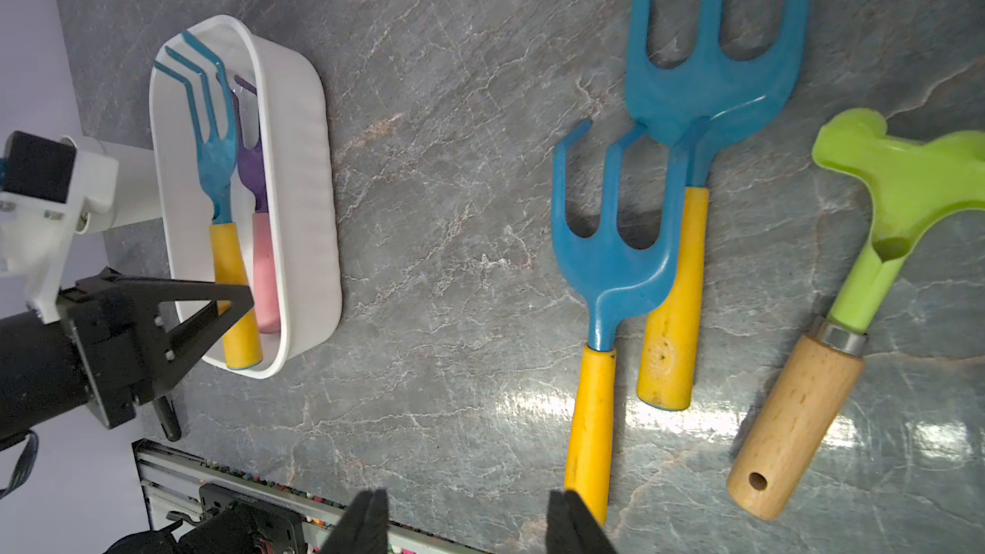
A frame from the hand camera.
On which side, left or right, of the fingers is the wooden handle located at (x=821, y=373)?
Right
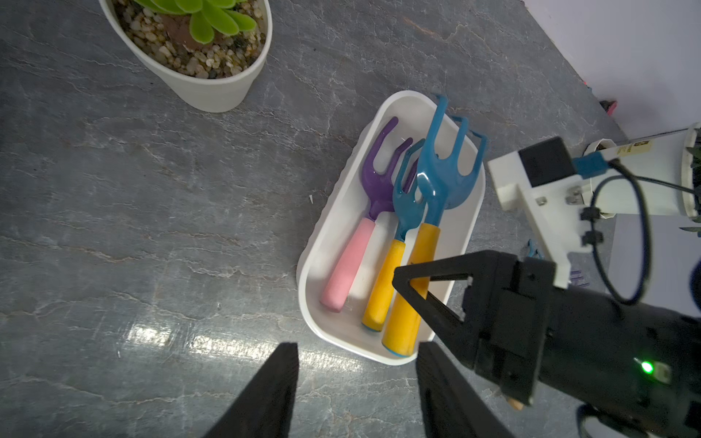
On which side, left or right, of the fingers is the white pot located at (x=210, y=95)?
Left
